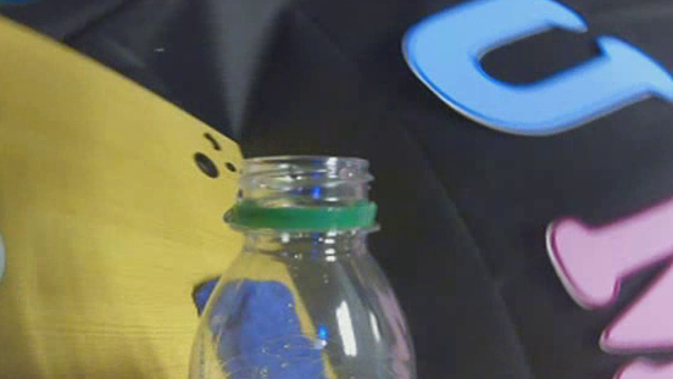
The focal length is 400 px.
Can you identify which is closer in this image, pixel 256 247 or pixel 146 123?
pixel 256 247

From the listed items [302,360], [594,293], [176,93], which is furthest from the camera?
[176,93]

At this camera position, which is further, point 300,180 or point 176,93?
point 176,93

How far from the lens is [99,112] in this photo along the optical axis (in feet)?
1.28

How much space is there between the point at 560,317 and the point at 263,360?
0.42m

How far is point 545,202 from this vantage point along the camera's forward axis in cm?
43.7

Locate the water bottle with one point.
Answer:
(300, 357)

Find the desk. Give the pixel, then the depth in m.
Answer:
[68,174], 0.296 m

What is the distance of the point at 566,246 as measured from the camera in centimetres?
40.4

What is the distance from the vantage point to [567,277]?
0.39m

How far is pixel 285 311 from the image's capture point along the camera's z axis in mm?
86

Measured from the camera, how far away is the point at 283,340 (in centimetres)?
8.4

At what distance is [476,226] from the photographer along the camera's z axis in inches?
19.03

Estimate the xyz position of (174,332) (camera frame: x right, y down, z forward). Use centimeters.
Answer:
(-13.5, 13.0, 29.5)

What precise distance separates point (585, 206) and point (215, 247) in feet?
1.40

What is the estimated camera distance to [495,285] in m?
0.45

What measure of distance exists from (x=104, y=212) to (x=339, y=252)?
29.8 centimetres

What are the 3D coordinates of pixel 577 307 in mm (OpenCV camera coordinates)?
(277, 129, 377)

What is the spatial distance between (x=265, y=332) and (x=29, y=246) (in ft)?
0.78
